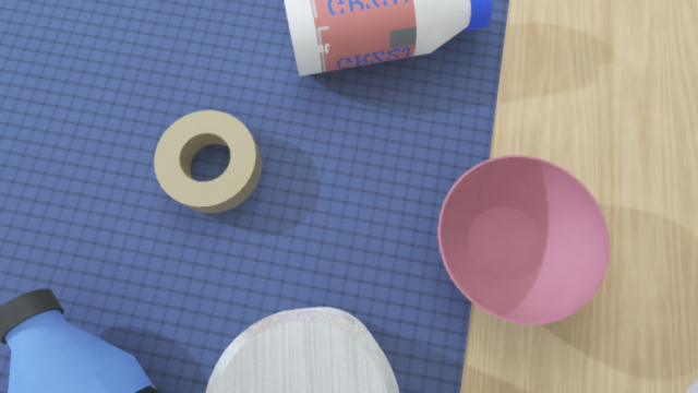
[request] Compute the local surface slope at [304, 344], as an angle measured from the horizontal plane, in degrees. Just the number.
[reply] 0
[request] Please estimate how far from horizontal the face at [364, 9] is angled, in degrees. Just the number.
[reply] 15
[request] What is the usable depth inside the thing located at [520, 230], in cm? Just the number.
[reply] 2.9
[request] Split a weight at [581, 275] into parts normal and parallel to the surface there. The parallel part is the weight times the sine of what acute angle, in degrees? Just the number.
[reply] 56
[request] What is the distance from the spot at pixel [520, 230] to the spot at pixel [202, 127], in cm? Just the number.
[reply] 21.0
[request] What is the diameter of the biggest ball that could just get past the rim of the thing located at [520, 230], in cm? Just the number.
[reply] 9.2
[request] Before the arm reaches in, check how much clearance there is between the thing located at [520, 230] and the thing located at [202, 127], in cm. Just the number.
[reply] 11.6
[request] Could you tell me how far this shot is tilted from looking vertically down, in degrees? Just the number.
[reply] 14
